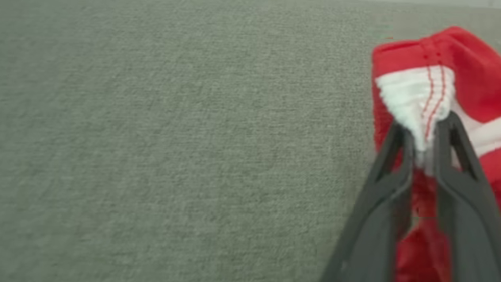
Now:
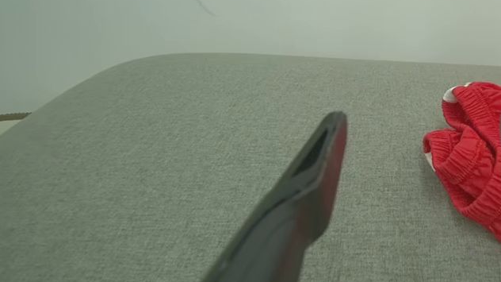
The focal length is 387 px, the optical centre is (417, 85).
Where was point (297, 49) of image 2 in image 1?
out of view
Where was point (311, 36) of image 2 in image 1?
out of view
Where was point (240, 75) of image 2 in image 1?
[75, 55]
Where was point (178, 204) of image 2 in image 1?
out of view
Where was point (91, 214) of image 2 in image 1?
out of view
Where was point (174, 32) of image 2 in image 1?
out of view
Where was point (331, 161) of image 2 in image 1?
on the gripper
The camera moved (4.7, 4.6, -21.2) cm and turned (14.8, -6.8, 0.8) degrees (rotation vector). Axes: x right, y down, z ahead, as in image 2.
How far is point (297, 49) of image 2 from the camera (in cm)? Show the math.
Match in image 1: out of view, so can't triangulate
Estimated depth ≈ 61.8 cm
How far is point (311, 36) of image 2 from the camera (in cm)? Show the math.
Match in image 1: out of view, so can't triangulate
Estimated depth ≈ 61.1 cm
